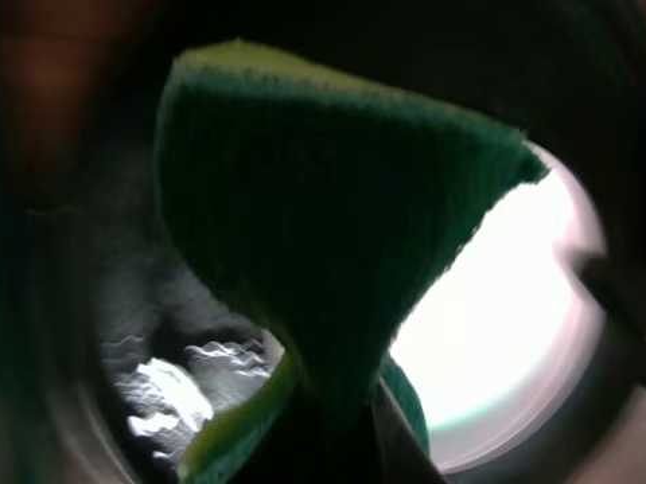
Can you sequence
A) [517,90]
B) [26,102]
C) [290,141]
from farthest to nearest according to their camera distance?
[517,90] > [26,102] > [290,141]

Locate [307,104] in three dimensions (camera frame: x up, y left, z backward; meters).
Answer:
(0.022, 0.002, -0.071)

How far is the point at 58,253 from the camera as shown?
0.608ft

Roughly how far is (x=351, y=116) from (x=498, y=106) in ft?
0.613

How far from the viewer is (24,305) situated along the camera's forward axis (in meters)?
0.186

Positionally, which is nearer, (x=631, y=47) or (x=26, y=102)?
(x=26, y=102)

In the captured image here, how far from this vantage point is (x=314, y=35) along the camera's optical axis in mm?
195

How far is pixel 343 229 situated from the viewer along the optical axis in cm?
7.7

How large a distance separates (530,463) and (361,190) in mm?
285

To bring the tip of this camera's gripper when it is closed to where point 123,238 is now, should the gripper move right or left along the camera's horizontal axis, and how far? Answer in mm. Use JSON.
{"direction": "left", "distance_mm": 88}

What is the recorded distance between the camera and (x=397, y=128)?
7.3cm

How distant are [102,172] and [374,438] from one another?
16.5 centimetres

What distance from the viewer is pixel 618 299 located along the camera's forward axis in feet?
0.760

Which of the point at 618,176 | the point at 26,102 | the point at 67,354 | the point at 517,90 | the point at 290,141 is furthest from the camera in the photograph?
the point at 618,176

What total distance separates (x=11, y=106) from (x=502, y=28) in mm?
225

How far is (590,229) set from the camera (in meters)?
0.259

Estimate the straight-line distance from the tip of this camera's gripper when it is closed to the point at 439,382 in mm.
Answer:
173

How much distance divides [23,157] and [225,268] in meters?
0.139

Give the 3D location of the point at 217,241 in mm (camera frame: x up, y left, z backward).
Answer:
(0, 20, -83)

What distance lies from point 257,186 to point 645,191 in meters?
0.287

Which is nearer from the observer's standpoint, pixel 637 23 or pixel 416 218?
pixel 416 218

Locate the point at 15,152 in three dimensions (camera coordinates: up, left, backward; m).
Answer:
(0.035, 0.120, -0.174)

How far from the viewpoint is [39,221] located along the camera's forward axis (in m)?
0.181

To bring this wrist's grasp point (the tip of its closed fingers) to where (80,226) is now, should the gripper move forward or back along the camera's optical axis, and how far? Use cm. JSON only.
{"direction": "forward", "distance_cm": 9.1}

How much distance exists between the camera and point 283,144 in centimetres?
7.3

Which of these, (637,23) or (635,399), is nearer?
(637,23)

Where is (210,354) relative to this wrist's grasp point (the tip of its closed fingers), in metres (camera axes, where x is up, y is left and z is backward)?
(-0.020, 0.056, -0.116)
